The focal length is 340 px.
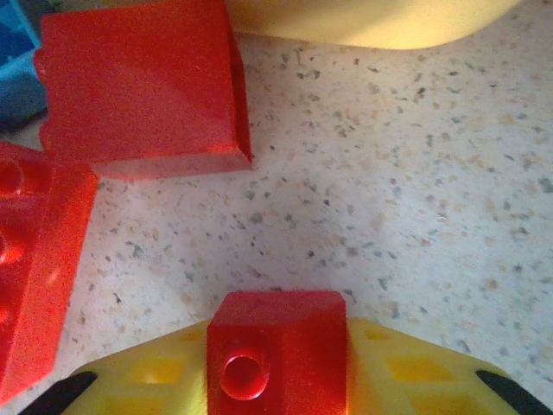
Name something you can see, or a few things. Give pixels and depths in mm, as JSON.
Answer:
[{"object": "larger red brick", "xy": [138, 82], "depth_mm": 68}, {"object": "orange-yellow tray", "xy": [364, 17], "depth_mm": 75}, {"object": "counter", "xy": [415, 199], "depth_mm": 97}, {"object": "small red brick", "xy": [276, 333], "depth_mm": 69}]

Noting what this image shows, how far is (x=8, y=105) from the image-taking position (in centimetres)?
9.0

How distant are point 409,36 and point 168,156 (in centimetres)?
6.5

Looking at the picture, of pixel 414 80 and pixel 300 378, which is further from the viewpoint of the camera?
pixel 414 80

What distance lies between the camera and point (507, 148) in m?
0.096

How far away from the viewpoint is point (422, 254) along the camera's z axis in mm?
97

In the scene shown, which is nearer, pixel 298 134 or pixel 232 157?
pixel 232 157

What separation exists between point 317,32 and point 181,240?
68 mm

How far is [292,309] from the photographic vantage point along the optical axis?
80 millimetres

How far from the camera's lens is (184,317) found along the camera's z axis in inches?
3.89

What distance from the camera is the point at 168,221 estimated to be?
99 millimetres

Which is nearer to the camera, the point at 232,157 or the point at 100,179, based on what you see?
the point at 232,157

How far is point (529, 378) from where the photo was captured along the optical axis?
0.095 meters

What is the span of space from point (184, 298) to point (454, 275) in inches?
3.09

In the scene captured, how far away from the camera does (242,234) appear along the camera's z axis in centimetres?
9.9

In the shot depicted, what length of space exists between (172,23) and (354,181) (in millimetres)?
60

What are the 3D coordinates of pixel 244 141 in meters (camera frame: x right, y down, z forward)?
(-0.008, -0.017, 0.082)

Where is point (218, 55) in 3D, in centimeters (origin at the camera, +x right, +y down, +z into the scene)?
(-1.2, -3.1, 6.8)
